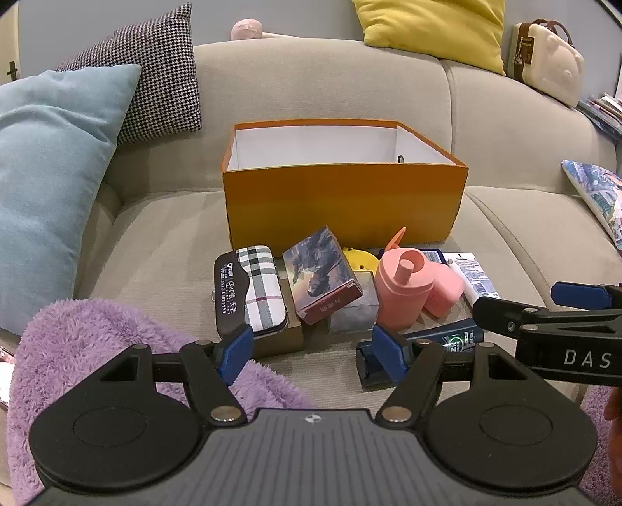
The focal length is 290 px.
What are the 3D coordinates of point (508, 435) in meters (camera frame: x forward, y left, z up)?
(0.045, -0.044, -0.039)

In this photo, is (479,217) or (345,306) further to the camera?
(479,217)

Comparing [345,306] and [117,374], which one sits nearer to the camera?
[117,374]

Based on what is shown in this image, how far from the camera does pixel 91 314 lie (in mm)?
207

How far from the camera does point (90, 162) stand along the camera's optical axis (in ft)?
1.00

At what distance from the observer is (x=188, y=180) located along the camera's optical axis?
0.54 meters

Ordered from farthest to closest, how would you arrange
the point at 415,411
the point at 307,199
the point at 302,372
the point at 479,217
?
1. the point at 479,217
2. the point at 307,199
3. the point at 302,372
4. the point at 415,411

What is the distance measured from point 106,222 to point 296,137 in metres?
0.40

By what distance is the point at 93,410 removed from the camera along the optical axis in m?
0.05

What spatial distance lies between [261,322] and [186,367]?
0.16m

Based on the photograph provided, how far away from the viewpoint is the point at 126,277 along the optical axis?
1.168ft

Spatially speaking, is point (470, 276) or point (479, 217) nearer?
point (470, 276)

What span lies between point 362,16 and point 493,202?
1.721ft

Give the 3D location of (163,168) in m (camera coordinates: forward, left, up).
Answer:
(0.517, 0.306, 0.187)

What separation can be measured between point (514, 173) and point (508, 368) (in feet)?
2.56

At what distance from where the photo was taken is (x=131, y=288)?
1.124 feet

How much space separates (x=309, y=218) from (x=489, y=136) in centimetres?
56.5

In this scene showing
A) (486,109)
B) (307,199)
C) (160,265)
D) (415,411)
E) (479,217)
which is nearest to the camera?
(415,411)

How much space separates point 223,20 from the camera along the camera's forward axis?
0.52m

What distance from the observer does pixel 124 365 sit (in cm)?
7.5

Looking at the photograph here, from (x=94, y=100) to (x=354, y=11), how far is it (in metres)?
0.65

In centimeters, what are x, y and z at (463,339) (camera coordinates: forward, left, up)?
(27.4, -16.1, -8.5)

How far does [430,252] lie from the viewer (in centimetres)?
38.1
